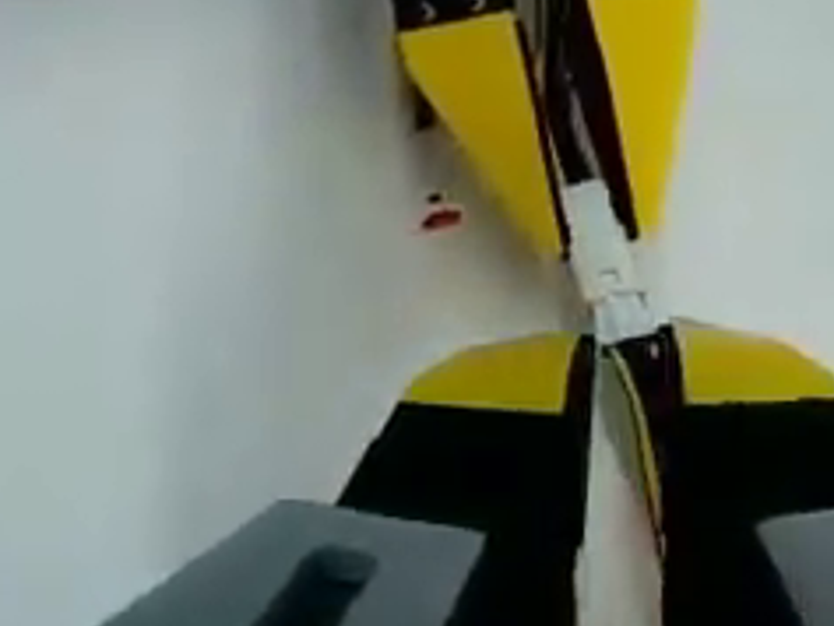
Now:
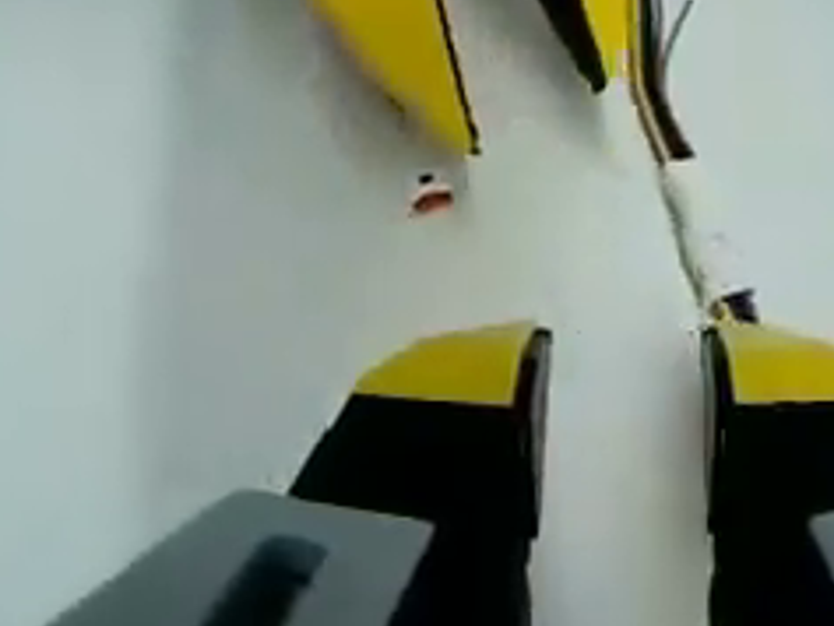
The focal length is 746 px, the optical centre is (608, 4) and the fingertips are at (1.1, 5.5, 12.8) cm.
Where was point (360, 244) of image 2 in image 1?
[380, 255]
